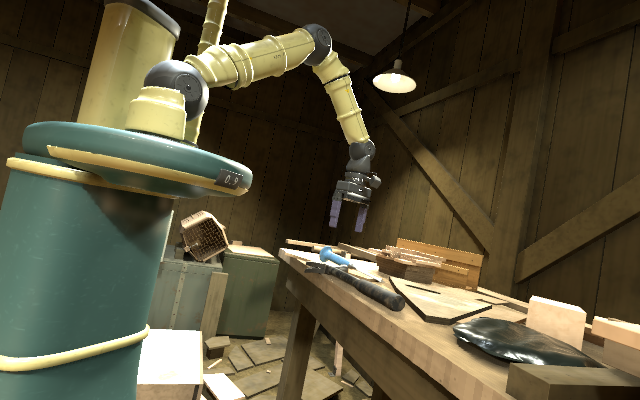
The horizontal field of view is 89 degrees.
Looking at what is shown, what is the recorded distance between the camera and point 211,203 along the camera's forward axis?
289.1 centimetres

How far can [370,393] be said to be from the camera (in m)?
1.852

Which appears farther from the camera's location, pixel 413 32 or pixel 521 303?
pixel 413 32

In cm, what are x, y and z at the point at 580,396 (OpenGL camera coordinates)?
(24.4, -18.4, -30.8)

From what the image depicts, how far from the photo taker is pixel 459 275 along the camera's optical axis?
108.8 cm

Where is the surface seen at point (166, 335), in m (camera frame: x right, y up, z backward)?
(-0.838, -0.740, -1.794)

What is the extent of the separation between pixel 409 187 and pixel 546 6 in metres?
1.053

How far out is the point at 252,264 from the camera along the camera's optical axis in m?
2.284

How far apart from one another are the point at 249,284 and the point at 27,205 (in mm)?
1813

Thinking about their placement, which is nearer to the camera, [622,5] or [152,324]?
[622,5]

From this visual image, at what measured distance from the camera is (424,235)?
179.2 cm

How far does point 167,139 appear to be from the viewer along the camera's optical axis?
0.574m

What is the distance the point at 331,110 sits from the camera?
10.727 feet

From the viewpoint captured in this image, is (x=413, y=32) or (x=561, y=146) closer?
(x=561, y=146)

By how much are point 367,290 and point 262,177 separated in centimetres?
250.3

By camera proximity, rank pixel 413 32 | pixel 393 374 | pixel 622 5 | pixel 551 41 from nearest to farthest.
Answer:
pixel 393 374, pixel 622 5, pixel 551 41, pixel 413 32

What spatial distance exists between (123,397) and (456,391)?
0.680 m

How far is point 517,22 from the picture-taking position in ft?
4.913

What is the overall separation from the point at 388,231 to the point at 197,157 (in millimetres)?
1736

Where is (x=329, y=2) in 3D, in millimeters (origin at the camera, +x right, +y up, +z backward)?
(68, 1410, -2345)

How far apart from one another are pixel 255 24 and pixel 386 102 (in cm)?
121.7

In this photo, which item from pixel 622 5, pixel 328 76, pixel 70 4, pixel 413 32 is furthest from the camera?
pixel 70 4

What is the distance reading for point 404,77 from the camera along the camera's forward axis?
1.982 m
